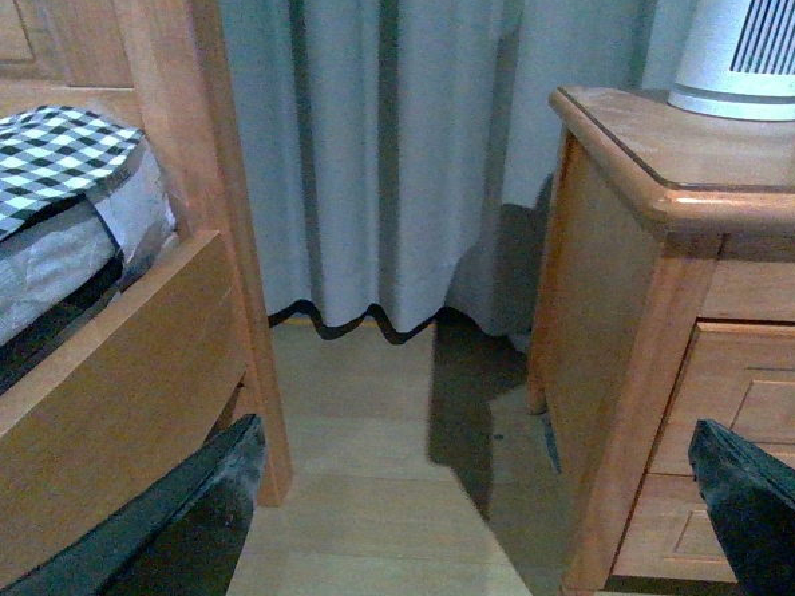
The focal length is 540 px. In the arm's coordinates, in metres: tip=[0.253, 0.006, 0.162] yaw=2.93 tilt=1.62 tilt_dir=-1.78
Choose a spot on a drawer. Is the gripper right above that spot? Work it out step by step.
Drawer: pixel (778, 383)
Going straight down, the gripper lands: below the image
Error right in the image ≈ 0.247 m
Error up in the image ≈ 0.236 m
Image right, in the arm's axes = (cos(yaw), sin(yaw)) = (cos(2.93), sin(2.93)) = (-0.978, 0.210)
Image up, in the arm's axes = (-sin(yaw), cos(yaw)) = (-0.210, -0.978)
Move = error right · image right + error up · image up = 0.247 · (-0.978, 0.210) + 0.236 · (-0.210, -0.978) = (-0.291, -0.179) m
Target = tip + move = (0.253, 0.006) + (-0.291, -0.179) = (-0.038, -0.173) m
Distance to move = √((-0.291)² + (-0.179)²) = 0.342 m
Lined up (within 0.02 m)? 0.342 ≥ 0.02, so no
